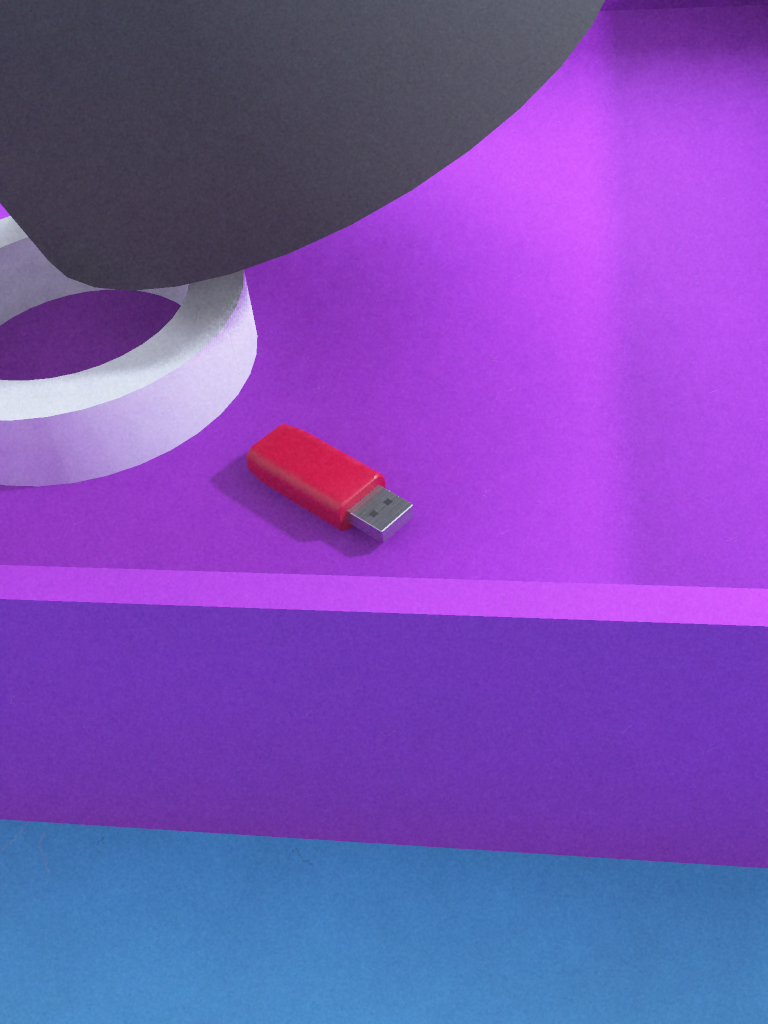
Seen from the camera, of the point at column 216, row 677 and the USB stick at column 328, row 482 the further one is the USB stick at column 328, row 482.
The point at column 145, row 359 has a depth from the camera of 0.314 metres.
The point at column 313, row 250 is at a depth of 0.388 metres.
The distance from the USB stick at column 328, row 482 to the point at column 684, row 499 is 0.090 metres.
Of the point at column 482, row 7 and the point at column 762, row 731, the one sitting further away is the point at column 482, row 7.
The point at column 710, row 494 has a depth from the camera of 0.294 metres.
Judging by eye, the point at column 684, row 499 is 0.294 metres from the camera.
